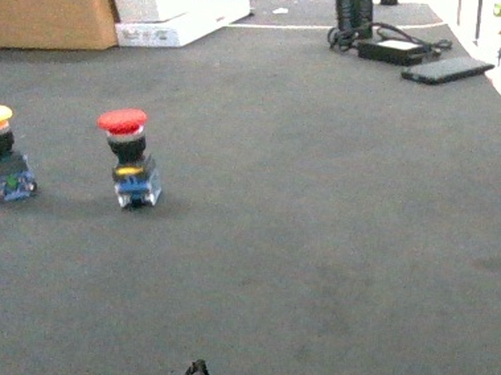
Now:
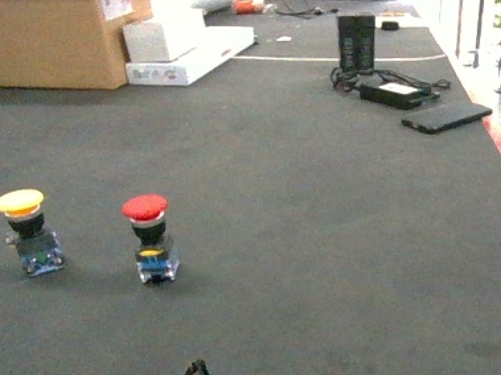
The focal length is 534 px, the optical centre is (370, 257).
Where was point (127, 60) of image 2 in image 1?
[116, 20]
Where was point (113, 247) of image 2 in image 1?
[91, 178]
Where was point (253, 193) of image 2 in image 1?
[244, 134]
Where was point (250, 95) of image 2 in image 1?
[244, 55]
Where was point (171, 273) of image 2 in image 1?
[152, 198]
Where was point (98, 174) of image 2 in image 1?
[80, 118]
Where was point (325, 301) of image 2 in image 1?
[319, 223]
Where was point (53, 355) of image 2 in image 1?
[17, 271]
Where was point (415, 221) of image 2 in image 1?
[416, 157]
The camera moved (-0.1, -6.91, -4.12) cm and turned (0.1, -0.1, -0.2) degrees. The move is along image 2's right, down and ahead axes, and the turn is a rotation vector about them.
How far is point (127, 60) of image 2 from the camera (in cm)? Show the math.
In image 1: (116, 20)
Lens distortion: small
Corrected for the turn = (116, 20) rotated by (-0.1, 0.1, 0.2) degrees = (118, 20)
Shift in y = 20 - 60 = -40 px
Pixels from centre = 20 - 257 = -237 px
Depth = (focal length * move down - pixels from centre * move ahead) / shift = (534 * (-6.91) - (-237) * (-4.12)) / (-40) = (-3689.94 - 976.44) / (-40) = -4666.38 / (-40) = 116.7 cm
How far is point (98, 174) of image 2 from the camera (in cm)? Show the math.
In image 1: (80, 118)
Lens distortion: small
Corrected for the turn = (80, 118) rotated by (-0.1, 0.1, 0.2) degrees = (82, 118)
Shift in y = 118 - 174 = -56 px
Pixels from centre = 118 - 257 = -139 px
Depth = (focal length * move down - pixels from centre * move ahead) / shift = (534 * (-6.91) - (-139) * (-4.12)) / (-56) = (-3689.94 - 572.68) / (-56) = -4262.62 / (-56) = 76.1 cm
